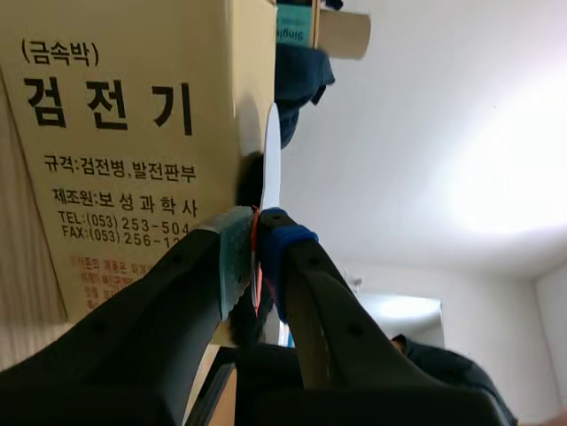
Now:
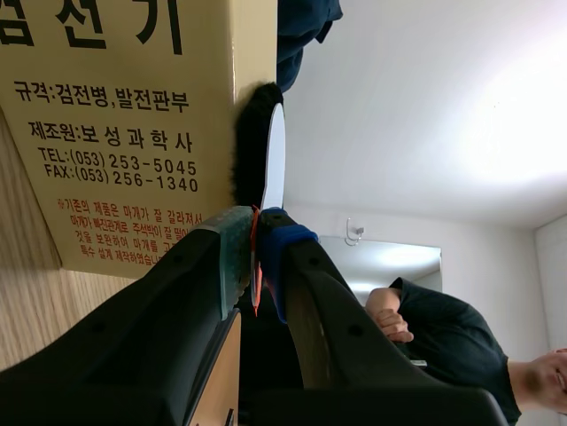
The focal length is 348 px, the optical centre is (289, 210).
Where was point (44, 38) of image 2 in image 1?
[75, 122]
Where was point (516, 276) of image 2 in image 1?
[520, 328]
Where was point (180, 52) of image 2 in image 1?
[190, 133]
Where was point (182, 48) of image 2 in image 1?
[192, 130]
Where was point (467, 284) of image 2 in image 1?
[470, 337]
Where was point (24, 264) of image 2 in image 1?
[33, 318]
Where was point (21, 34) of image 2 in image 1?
[56, 118]
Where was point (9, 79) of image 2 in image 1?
[41, 153]
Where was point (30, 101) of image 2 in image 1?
[56, 171]
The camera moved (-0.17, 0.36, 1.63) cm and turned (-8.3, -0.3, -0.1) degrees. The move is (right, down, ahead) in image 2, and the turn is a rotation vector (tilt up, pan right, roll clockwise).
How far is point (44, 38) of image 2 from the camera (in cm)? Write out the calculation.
Same point in image 1: (75, 122)
Lens distortion: small
With the camera's turn undone = (75, 122) rotated by (8.3, 0.3, 0.1) degrees = (67, 66)
Parallax in y = 66 - 38 = 28 px
Pixels from centre = 66 - 210 = -144 px
Depth = (focal length * move down - pixels from centre * move ahead) / parallax = (348 * 0.36 - (-144) * 1.63) / 28 = (125.28 - (-234.72)) / 28 = 360 / 28 = 12.9 cm
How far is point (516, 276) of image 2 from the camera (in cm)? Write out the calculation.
Same point in image 1: (520, 328)
Lens distortion: small
With the camera's turn undone = (520, 328) rotated by (8.3, 0.3, 0.1) degrees = (514, 275)
Parallax in x = 514 - 516 = -2 px, too small to triangulate
Depth ~ 233.8 cm
